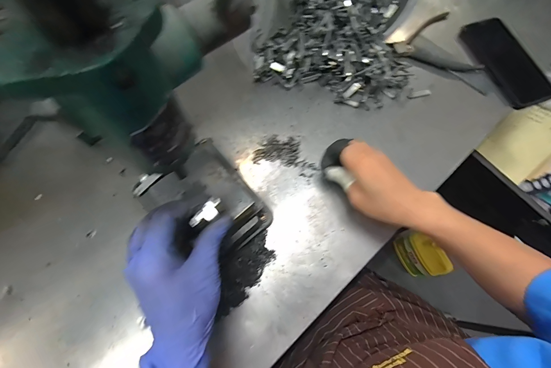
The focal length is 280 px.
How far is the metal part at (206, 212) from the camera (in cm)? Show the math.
Edge pixels: (191, 227), (220, 200)
Real span: about 3.4 cm
Span in pixels = sqrt((220 - 191)^2 + (227 - 200)^2) = 40 px
Distance from the camera = focal length * real span / span in pixels = 280 * 3.4 / 40 = 23.8 cm
